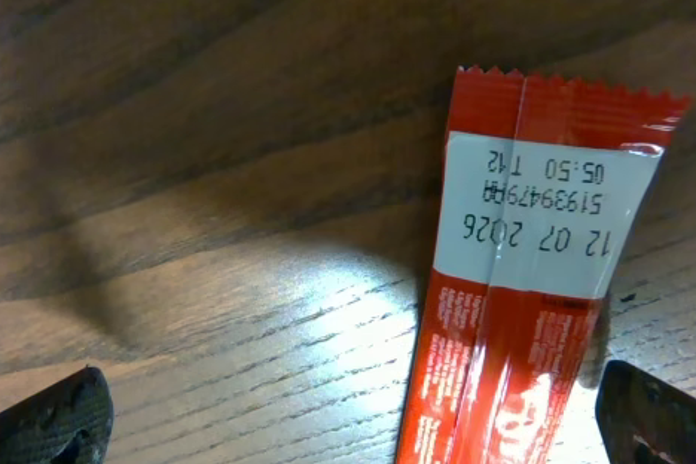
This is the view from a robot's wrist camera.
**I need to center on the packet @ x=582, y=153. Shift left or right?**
right

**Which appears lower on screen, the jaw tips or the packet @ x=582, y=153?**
the jaw tips

